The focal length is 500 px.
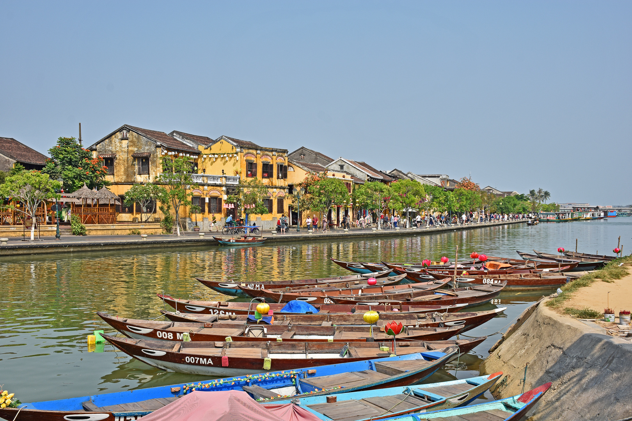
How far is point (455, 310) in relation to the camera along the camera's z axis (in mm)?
14773

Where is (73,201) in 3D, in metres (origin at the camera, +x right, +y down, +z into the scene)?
(-20.09, -0.76, 41.19)

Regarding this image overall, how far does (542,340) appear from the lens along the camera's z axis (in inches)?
389

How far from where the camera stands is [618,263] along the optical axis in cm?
1859

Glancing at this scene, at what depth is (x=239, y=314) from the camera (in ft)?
45.2

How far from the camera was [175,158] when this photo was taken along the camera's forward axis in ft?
151

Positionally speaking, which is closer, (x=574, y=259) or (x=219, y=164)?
(x=574, y=259)

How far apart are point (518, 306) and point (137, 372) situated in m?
13.8

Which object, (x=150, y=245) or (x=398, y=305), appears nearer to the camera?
(x=398, y=305)

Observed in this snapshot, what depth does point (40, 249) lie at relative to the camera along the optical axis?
30.6m

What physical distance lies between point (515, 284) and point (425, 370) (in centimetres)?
1357

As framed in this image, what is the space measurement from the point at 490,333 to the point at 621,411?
24.9 ft

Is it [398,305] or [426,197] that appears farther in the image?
[426,197]

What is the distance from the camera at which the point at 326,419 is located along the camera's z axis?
694cm

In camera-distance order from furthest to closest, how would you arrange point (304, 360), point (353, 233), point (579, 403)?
point (353, 233) → point (304, 360) → point (579, 403)

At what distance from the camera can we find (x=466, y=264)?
1006 inches

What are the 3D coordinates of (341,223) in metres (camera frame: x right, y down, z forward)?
(3.10, 1.59, 60.25)

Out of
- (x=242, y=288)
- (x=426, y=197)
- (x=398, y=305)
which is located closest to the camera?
(x=398, y=305)

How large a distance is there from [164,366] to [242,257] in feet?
71.4

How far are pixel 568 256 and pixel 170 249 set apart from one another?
26132mm

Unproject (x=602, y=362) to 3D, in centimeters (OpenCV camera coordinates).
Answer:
(468, 248, 809)

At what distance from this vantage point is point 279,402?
23.8 feet

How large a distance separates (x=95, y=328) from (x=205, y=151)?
37570 mm
